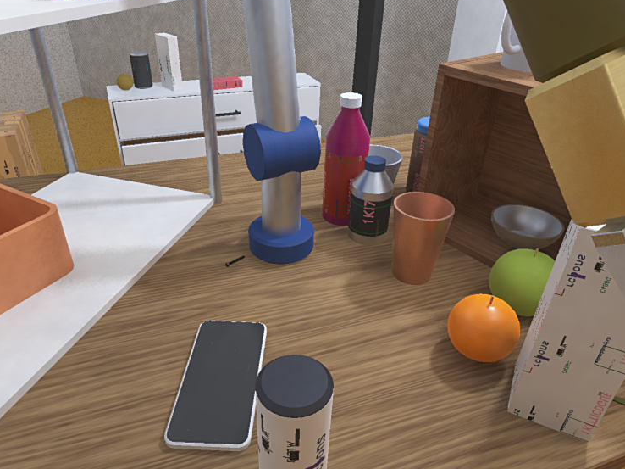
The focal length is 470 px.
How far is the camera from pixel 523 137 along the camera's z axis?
73.3cm

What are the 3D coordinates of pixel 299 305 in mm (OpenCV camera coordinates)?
(-16, 88, 583)

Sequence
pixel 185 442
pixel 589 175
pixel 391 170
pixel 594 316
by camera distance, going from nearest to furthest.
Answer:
pixel 589 175 < pixel 594 316 < pixel 185 442 < pixel 391 170

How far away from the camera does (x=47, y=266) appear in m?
0.574

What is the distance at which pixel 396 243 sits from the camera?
0.607 metres

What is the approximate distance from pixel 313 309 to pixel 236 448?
20.5 cm

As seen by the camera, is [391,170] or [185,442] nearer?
[185,442]

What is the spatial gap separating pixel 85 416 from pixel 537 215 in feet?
2.143

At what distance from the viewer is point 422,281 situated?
624 mm

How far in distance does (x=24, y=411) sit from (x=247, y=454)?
0.219 metres

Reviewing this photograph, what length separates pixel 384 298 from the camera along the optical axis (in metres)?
0.601

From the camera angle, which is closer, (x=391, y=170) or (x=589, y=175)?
(x=589, y=175)

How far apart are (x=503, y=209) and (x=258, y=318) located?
0.416 meters

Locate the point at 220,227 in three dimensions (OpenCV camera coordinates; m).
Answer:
(-0.143, -0.010, 0.733)

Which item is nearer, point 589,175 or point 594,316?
point 589,175

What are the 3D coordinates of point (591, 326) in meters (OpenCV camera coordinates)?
(0.225, 0.074, 0.379)

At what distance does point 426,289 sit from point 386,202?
13.8 centimetres

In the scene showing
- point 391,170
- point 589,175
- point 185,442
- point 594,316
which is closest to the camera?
point 589,175

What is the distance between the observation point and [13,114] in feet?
5.930

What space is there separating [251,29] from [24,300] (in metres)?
0.418

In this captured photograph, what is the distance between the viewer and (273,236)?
0.652 meters

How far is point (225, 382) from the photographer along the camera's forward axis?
468mm

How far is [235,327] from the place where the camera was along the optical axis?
1.752 feet
